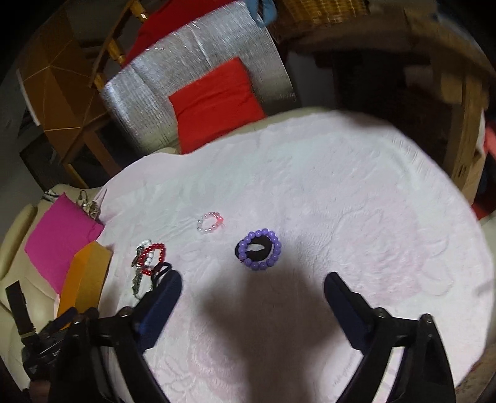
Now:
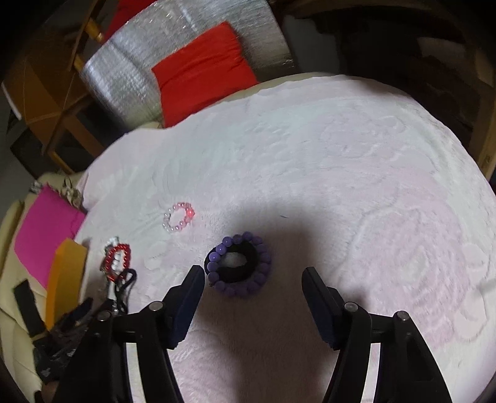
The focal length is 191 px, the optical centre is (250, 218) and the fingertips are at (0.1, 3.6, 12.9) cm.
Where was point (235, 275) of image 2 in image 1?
[257, 256]
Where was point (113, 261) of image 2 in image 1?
[146, 258]
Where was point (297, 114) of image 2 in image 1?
[298, 147]
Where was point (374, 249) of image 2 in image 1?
[350, 234]
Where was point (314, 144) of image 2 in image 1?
[310, 170]
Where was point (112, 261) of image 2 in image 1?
[146, 258]
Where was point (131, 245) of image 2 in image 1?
[165, 244]
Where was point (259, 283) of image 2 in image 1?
[274, 260]
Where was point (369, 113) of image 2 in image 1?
[353, 144]
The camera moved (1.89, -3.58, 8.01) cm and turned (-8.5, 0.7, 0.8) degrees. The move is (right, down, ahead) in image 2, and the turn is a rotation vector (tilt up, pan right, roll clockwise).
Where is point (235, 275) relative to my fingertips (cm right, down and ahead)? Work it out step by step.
Match in image 1: (257, 256)
Lens distortion: small
Without the rotation = (257, 256) rotated by (8.5, -0.7, -0.8) degrees = (255, 227)
Shift in y = 227 - 275 = -48 px
Pixels from centre = 227 - 218 = 9 px
Depth = (focal length × move down - pixels from centre × move ahead) / shift = (191 × (-3.58) - 9 × 8.01) / (-48) = (-683.78 - 72.09) / (-48) = -755.87 / (-48) = 15.7 cm
Right of the camera ≈ -1.3 cm
Down from the camera ≈ 4.9 cm
Offset = (right, down, depth) - fingertips = (-1.3, 4.9, 15.7) - (0.1, 3.6, 12.9) = (-1.4, 1.3, 2.8) cm
Between the fingers? no
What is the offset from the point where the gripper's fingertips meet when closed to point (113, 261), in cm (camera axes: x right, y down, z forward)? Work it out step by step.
Match in image 1: (146, 258)
Lens distortion: too large to triangulate
Estimated depth ≈ 23.7 cm
Right of the camera ≈ -21.5 cm
Down from the camera ≈ 6.8 cm
Offset = (right, down, depth) - fingertips = (-21.5, 6.8, 23.7) - (0.1, 3.6, 12.9) = (-21.6, 3.2, 10.8) cm
Between the fingers? no
